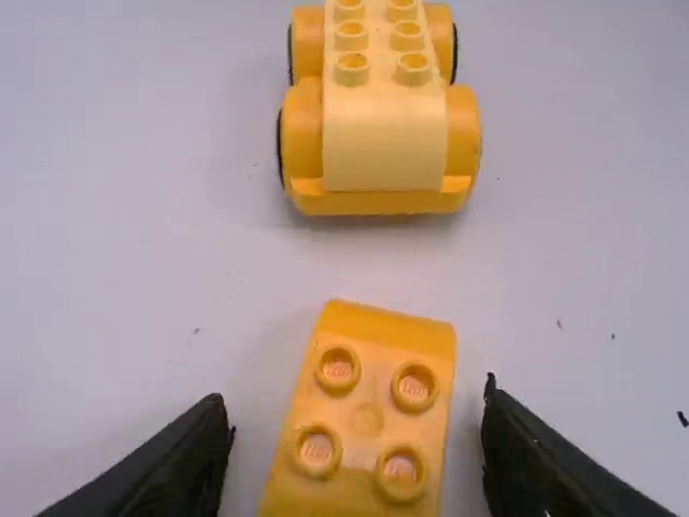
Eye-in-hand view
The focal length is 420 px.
- Tell me the sideways distance I'd have to cover to line up with the four-stud brick at pixel x=366, y=418. (Unit: centimeters)
- 0.2 centimeters right
